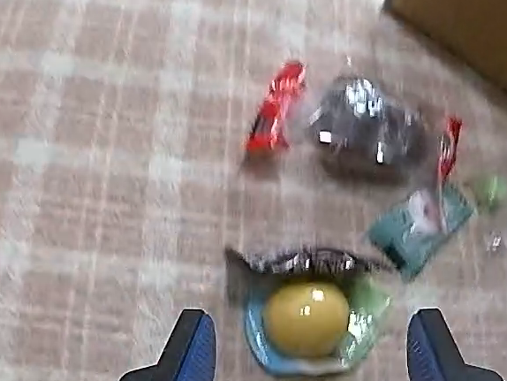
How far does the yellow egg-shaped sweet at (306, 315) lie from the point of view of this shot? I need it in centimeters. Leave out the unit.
16.4
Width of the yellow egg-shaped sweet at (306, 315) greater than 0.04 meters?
No.
